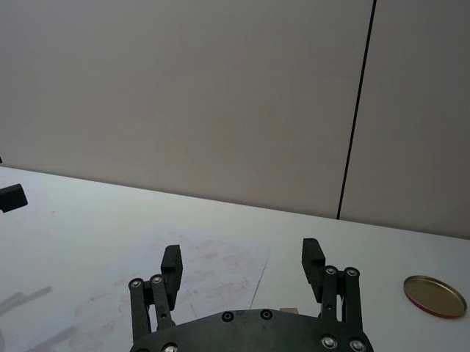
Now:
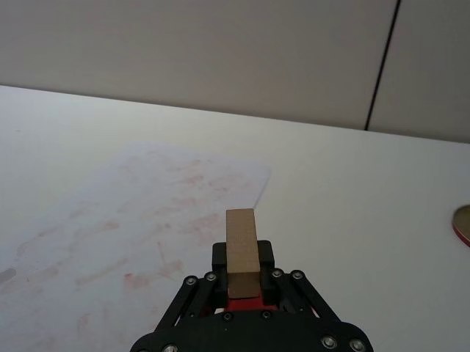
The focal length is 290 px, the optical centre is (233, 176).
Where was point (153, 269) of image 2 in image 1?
hidden
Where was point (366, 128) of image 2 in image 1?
[337, 217]
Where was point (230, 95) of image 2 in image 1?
[233, 189]
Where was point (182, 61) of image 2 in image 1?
[196, 162]
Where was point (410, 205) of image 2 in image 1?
[374, 276]
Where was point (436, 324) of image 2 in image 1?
out of view
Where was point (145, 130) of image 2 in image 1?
[165, 215]
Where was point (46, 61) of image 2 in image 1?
[79, 154]
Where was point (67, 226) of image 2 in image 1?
[113, 292]
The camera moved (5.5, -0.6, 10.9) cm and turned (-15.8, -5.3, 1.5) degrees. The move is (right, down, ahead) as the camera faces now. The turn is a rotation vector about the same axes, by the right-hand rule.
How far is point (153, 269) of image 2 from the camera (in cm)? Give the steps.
Match in image 1: hidden, so can't triangulate
Depth ≈ 24.8 cm
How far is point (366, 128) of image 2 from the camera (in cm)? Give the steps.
Match in image 1: (337, 217)
Lens distortion: small
Without the rotation = (337, 217) rotated by (15.8, 5.3, -1.5) degrees = (369, 133)
Parallax in y = 133 - 128 = 5 px, too small to triangulate
Depth ≈ 40.7 cm
